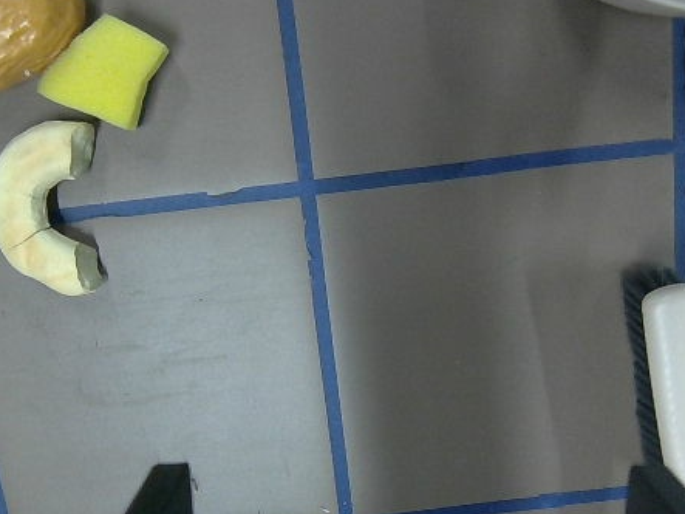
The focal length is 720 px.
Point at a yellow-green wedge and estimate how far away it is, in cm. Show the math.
Pixel: (104, 71)
Edge pixels: (84, 113), (123, 22)
Apparent size = √((123 − 84)² + (113 − 22)²) = 99 px
True size ≈ 5.7 cm
Depth = focal length × true size / apparent size = 720 × 5.7 / 99 = 41.5 cm
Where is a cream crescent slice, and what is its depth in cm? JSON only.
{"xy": [34, 211], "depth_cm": 43.6}
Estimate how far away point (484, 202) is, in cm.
46.4
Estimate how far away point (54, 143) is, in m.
0.426
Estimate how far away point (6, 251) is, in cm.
44.0
